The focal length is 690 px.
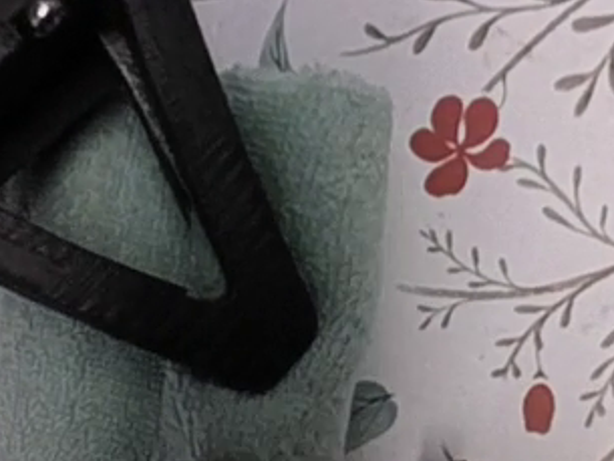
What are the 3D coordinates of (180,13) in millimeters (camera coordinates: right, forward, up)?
(-18, 93, 31)

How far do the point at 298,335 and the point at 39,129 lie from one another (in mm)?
58

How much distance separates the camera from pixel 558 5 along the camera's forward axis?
0.119m

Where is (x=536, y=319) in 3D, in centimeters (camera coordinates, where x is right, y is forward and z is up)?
(3.9, 11.2, -1.6)

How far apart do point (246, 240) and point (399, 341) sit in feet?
0.117

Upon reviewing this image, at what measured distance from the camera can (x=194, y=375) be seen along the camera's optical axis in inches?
4.61

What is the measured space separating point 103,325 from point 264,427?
3.4 cm

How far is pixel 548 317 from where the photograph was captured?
0.111 meters

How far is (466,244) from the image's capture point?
4.66 inches

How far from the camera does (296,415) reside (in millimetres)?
111

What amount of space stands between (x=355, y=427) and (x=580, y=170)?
60mm

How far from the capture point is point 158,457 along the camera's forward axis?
121 mm

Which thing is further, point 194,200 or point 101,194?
point 101,194

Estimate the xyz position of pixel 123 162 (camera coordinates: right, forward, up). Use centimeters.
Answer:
(-3.5, 12.9, 1.3)

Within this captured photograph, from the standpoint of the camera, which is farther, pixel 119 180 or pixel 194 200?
pixel 119 180

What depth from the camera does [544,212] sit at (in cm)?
11.4

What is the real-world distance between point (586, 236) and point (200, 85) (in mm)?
69

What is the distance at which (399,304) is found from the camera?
0.120 metres

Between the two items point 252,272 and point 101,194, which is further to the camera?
point 101,194

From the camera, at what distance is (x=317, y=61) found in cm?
13.4

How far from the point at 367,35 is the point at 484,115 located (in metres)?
0.029
